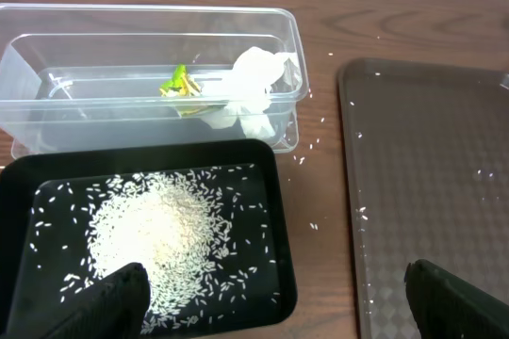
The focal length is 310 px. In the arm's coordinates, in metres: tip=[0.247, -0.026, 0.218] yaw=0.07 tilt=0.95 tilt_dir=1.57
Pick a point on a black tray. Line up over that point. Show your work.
Black tray: at (16, 293)
Spot straight below the gripper: (248, 313)
Error right in the image ≈ -0.217 m
Error up in the image ≈ 0.012 m
Image right, in the arm's axes = (cos(yaw), sin(yaw)) = (cos(0.07), sin(0.07)) = (0.998, 0.070)
Image up, in the arm's axes = (-sin(yaw), cos(yaw)) = (-0.070, 0.998)
Move = error right * image right + error up * image up = -0.217 * (0.998, 0.070) + 0.012 * (-0.070, 0.998) = (-0.217, -0.003) m
Target = tip + move = (0.247, -0.026) + (-0.217, -0.003) = (0.030, -0.029) m
Length of the move = sqrt((-0.217)^2 + (-0.003)^2) = 0.217 m
Lined up already (within 0.02 m)? 0.217 >= 0.02, so no
